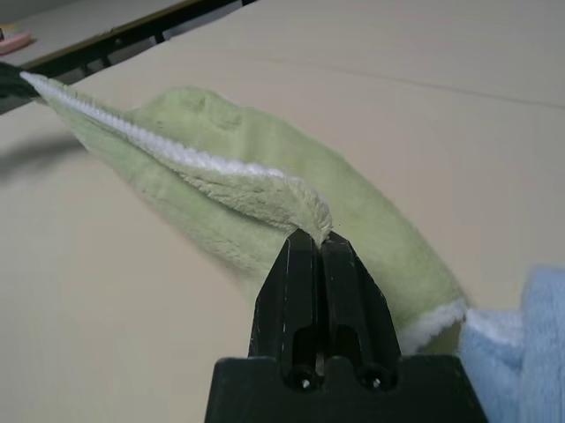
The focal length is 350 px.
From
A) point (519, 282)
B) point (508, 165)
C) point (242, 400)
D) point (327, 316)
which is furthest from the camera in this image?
point (508, 165)

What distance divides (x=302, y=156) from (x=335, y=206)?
2.62 inches

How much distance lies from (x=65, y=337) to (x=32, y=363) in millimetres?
22

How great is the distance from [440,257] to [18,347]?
282mm

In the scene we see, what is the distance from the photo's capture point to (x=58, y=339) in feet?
0.753

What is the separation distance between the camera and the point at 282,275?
0.329 feet

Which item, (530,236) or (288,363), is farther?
(530,236)

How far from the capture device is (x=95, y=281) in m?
0.259

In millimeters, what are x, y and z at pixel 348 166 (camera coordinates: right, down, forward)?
(54, -34, 262)

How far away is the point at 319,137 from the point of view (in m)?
0.350

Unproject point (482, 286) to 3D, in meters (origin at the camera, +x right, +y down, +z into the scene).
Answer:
(0.116, 0.043, 0.195)

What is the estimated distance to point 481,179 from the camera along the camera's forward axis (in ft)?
0.856

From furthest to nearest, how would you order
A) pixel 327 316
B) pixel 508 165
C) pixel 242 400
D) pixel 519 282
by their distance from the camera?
1. pixel 508 165
2. pixel 519 282
3. pixel 327 316
4. pixel 242 400

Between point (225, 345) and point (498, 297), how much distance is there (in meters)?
0.154

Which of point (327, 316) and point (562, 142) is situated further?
point (562, 142)

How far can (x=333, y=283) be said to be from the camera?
0.093 m

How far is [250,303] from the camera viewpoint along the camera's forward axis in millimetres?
213

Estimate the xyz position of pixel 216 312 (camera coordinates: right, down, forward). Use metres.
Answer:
(-0.037, 0.062, 0.215)

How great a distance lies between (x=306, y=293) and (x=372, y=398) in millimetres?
33

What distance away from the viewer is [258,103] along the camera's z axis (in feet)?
1.442

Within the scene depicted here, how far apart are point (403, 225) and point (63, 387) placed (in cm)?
22.3

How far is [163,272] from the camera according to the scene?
0.247 metres

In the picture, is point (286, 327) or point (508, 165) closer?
point (286, 327)
